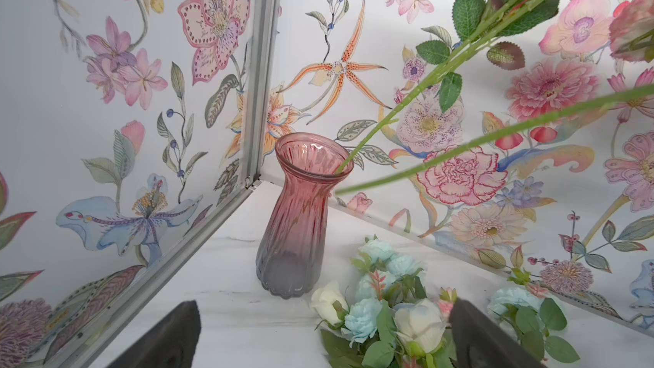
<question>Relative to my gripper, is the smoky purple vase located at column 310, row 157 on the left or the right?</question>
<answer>Left.</answer>
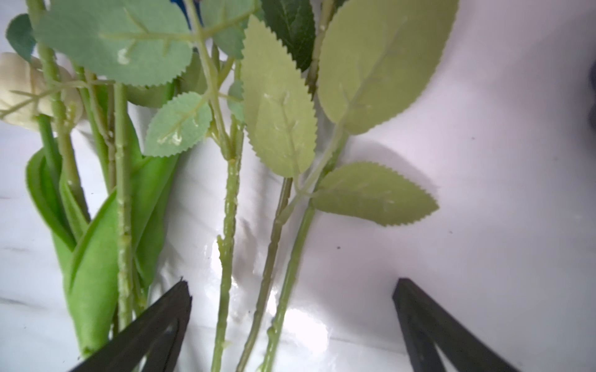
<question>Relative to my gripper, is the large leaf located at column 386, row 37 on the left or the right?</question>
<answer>Right.</answer>
